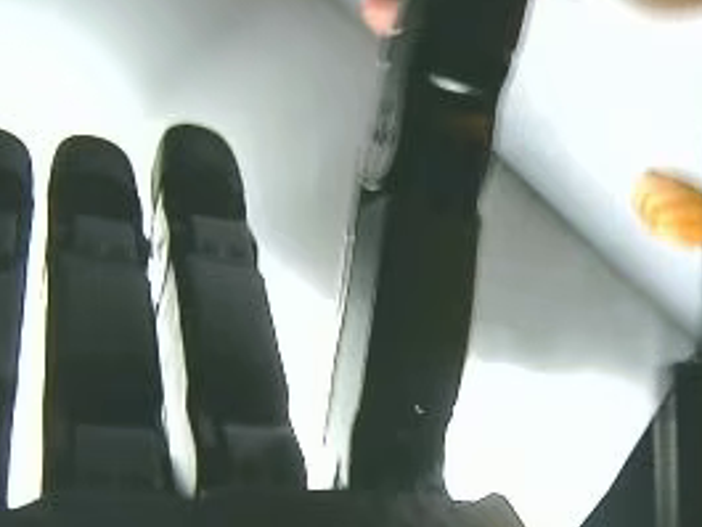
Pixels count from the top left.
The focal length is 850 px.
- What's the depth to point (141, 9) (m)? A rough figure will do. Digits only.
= 0.36
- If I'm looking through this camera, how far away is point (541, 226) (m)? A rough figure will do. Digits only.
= 0.47
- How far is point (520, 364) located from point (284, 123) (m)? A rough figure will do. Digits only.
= 0.20
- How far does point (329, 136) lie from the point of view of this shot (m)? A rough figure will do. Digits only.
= 0.40
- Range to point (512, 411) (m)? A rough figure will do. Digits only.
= 0.49
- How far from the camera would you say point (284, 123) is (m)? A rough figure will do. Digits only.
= 0.39
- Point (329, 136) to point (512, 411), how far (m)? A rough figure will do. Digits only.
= 0.20
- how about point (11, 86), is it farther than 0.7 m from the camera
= No
